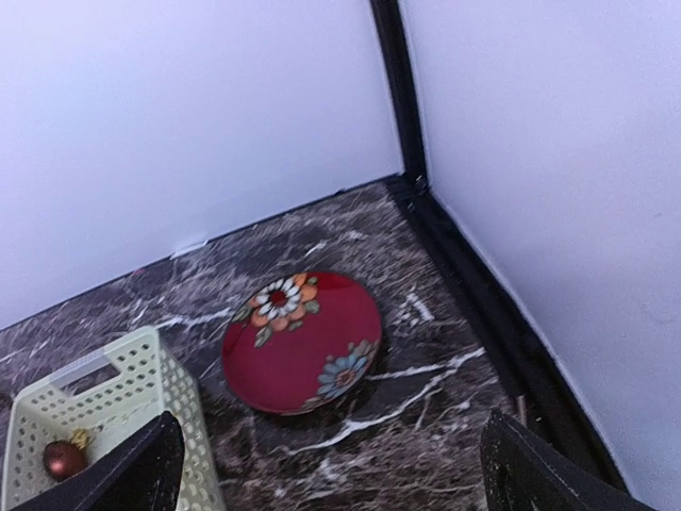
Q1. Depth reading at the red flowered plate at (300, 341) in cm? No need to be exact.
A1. approx. 34 centimeters

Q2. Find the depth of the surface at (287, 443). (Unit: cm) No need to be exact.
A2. approx. 27 centimeters

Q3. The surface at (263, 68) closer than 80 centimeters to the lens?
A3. yes

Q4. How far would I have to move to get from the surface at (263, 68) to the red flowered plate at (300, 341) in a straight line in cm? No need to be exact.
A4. approx. 33 centimeters

